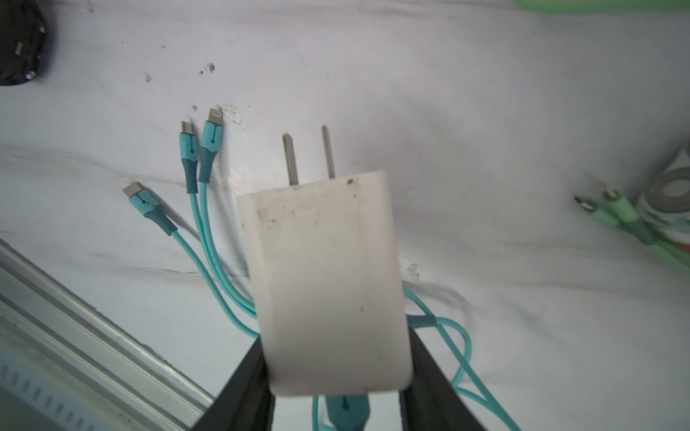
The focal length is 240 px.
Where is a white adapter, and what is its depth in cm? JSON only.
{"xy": [317, 229], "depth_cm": 6.3}
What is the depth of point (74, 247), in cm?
16.9
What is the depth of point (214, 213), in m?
0.15
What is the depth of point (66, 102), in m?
0.14
